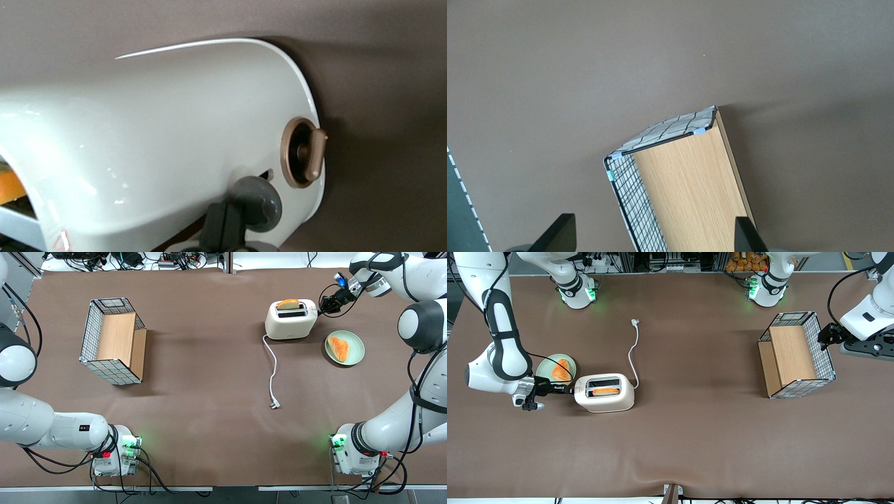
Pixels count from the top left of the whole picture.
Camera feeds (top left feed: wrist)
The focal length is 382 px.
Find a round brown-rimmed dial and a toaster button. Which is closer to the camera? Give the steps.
Round brown-rimmed dial: at (307, 152), depth ≈ 21.0 cm
Toaster button: at (256, 203), depth ≈ 15.5 cm
Compare the depths: 15.5 < 21.0
Answer: toaster button
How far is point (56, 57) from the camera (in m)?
0.424
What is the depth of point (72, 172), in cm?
13.5
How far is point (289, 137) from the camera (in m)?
0.202
